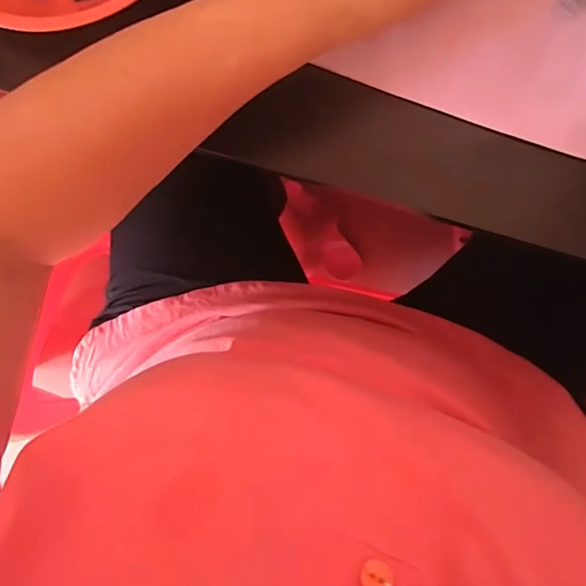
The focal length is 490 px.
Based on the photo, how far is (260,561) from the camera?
0.180 m

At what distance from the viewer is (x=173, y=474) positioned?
7.64 inches

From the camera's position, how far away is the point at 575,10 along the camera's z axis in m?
0.264

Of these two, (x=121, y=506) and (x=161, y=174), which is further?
(x=161, y=174)

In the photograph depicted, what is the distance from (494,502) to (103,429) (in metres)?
0.160

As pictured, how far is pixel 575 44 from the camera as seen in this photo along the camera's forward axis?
0.262m

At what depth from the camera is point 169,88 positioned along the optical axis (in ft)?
0.717

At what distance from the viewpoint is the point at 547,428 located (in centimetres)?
38.9

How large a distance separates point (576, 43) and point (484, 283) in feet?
0.949

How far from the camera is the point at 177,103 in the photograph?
0.742 feet

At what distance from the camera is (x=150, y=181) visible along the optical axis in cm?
26.5

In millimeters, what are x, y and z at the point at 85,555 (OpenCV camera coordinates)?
(-65, 80, 170)

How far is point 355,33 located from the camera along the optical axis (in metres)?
0.228

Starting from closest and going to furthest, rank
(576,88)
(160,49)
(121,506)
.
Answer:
(121,506)
(160,49)
(576,88)

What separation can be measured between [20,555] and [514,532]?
0.576ft

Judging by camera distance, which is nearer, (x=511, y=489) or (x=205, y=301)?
(x=511, y=489)

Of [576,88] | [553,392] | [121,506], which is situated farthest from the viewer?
[553,392]

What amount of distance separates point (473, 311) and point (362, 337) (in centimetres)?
20.8

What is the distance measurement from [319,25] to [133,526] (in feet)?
0.722

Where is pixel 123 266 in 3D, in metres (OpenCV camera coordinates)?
(-0.160, -0.029, 0.474)

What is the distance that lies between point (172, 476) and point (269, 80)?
18.4 cm

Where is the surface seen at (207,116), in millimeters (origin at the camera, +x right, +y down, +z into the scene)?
(-45, -95, 251)
